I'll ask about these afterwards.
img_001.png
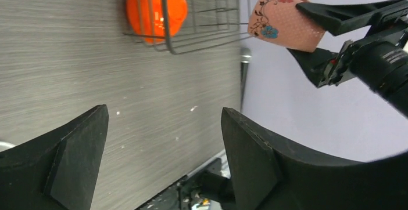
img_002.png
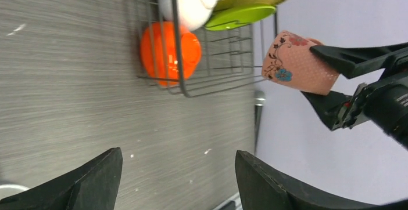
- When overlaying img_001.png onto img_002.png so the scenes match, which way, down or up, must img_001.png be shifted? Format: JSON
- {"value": "down"}
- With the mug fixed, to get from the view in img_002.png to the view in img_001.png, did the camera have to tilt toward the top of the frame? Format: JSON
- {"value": "no"}
